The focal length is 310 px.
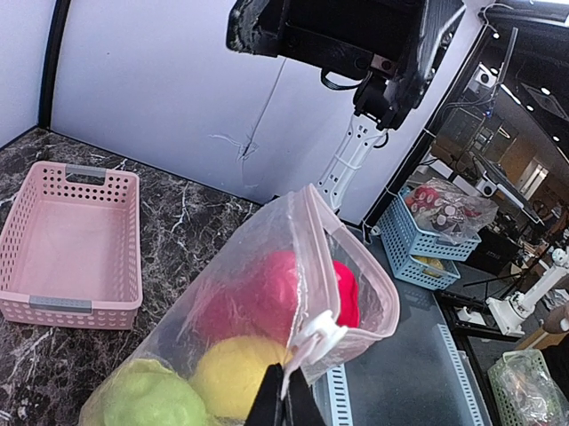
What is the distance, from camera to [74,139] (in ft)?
2.19

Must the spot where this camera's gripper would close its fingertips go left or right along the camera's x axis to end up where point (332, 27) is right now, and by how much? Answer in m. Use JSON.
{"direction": "right", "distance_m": 0.028}

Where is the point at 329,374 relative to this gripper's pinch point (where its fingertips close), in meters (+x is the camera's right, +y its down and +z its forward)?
(0.085, 0.215, 0.365)

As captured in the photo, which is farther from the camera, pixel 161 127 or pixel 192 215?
pixel 161 127

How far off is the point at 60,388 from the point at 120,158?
1.840 feet

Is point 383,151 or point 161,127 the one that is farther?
point 383,151

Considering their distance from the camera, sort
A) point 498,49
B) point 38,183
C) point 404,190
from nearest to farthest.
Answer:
point 38,183 → point 498,49 → point 404,190

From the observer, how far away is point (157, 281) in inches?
18.51

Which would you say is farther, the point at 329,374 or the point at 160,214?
the point at 160,214

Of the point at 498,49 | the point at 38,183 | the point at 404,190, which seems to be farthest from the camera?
the point at 404,190

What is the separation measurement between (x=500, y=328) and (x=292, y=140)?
87.3 cm

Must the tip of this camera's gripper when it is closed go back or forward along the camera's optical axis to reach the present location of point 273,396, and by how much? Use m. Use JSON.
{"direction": "back", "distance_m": 0.022}

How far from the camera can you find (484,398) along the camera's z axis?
1.719 ft

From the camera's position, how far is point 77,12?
53.8 centimetres

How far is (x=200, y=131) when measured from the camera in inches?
29.10

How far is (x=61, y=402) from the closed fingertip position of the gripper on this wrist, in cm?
35.2

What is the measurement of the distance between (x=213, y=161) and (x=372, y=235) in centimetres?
51.5

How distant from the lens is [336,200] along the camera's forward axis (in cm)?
55.1

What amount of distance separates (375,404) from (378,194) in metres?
0.58

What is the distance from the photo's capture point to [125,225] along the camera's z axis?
51.9 centimetres

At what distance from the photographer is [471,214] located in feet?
2.12

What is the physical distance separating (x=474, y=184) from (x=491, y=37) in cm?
40.7

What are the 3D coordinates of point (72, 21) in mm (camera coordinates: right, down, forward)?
(-524, -493, 548)

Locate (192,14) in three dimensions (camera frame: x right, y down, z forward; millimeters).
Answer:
(-193, -455, 574)

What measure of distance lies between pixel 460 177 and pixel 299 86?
50.9 cm

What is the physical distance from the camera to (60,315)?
0.30 meters

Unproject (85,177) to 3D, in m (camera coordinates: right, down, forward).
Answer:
(-0.420, -0.081, 0.576)
